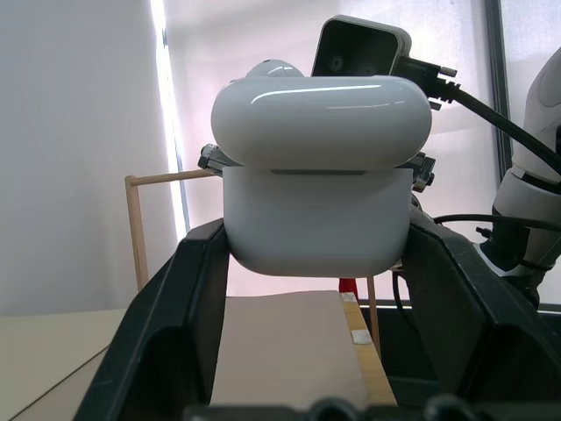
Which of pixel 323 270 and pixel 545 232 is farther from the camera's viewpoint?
pixel 545 232

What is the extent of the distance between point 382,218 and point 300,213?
2.0 cm

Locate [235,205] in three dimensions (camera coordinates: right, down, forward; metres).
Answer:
(-0.011, -0.001, 0.089)

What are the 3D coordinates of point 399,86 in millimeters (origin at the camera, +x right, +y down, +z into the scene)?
(25, -26, 71)

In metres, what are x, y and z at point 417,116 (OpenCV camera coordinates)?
(0.029, -0.020, 0.071)

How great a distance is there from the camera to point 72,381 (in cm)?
44.1

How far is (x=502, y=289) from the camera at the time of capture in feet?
0.206

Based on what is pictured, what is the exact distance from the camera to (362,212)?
0.086 meters

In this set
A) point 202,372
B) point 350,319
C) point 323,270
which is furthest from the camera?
point 350,319

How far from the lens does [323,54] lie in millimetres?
176

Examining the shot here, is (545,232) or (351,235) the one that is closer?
(351,235)

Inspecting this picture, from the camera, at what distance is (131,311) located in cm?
6.4

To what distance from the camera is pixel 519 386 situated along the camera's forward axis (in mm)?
62

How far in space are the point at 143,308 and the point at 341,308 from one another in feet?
1.964

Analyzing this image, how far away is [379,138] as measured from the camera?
7.2 cm

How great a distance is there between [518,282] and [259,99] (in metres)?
0.319

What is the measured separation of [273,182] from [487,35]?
1.370m

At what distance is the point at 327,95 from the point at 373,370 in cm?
40.1

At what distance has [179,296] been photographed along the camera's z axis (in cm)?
6.4

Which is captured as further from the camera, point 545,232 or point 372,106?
point 545,232

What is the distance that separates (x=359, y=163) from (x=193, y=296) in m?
0.046

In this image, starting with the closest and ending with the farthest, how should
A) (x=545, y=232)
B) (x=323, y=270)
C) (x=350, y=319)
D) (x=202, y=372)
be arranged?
(x=202, y=372), (x=323, y=270), (x=545, y=232), (x=350, y=319)

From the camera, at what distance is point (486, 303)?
0.061 m
